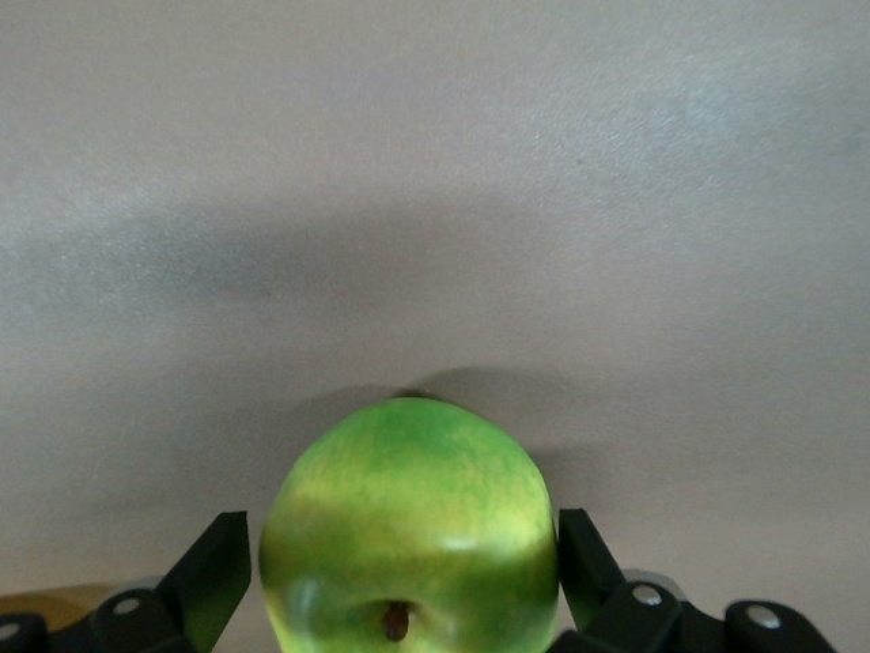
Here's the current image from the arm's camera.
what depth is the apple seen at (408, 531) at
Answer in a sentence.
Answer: The estimated depth of the apple seen at (408, 531) from the camera is 12.1 cm.
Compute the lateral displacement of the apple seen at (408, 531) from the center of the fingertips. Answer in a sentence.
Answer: The sideways correction needed to align the end effector with the apple seen at (408, 531) is 0.4 cm right.
